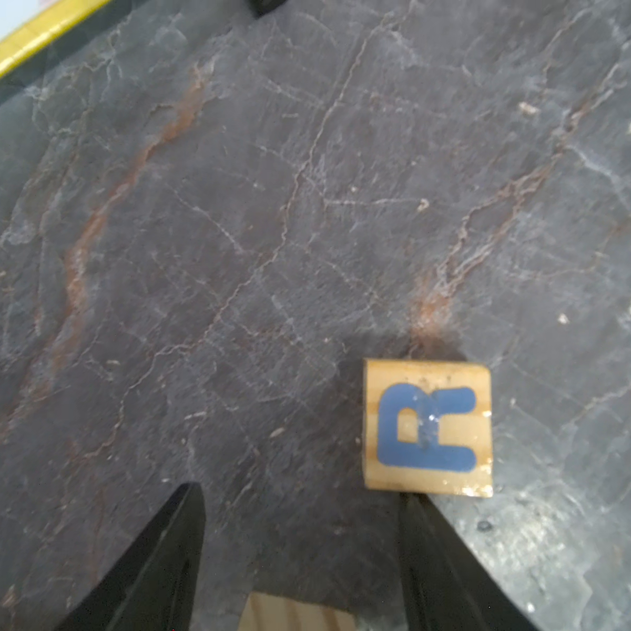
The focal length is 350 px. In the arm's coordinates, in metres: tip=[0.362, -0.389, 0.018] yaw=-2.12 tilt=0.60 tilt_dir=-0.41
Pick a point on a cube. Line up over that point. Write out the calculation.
Cube: pixel (269, 612)
Going straight down, the gripper lands at: (298, 496)
Offset right in the image ≈ -0.007 m
Offset up in the image ≈ -0.025 m
Image right, in the arm's axes = (cos(yaw), sin(yaw)) = (cos(-2.12), sin(-2.12)) = (-0.522, -0.853)
Image up, in the arm's axes = (-sin(yaw), cos(yaw)) = (0.853, -0.522)
Move = offset right × image right + offset up × image up = -0.007 × (-0.522, -0.853) + (-0.025) × (0.853, -0.522) = (-0.018, 0.019) m
Target = tip + move = (0.362, -0.389) + (-0.018, 0.019) = (0.344, -0.370) m
Distance to move = √((-0.018)² + 0.019²) = 0.026 m
Lined up before the move (within 0.02 m)? 0.026 ≥ 0.02, so no
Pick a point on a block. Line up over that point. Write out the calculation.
Block: pixel (427, 426)
Going straight down, the gripper lands at: (298, 496)
Offset right in the image ≈ 0.032 m
Offset up in the image ≈ 0.022 m
Image right, in the arm's axes = (cos(yaw), sin(yaw)) = (cos(-2.12), sin(-2.12)) = (-0.522, -0.853)
Image up, in the arm's axes = (-sin(yaw), cos(yaw)) = (0.853, -0.522)
Move = offset right × image right + offset up × image up = 0.032 × (-0.522, -0.853) + 0.022 × (0.853, -0.522) = (0.002, -0.039) m
Target = tip + move = (0.362, -0.389) + (0.002, -0.039) = (0.364, -0.428) m
Distance to move = √(0.002² + (-0.039)²) = 0.039 m
Lined up before the move (within 0.02 m)? 0.039 ≥ 0.02, so no
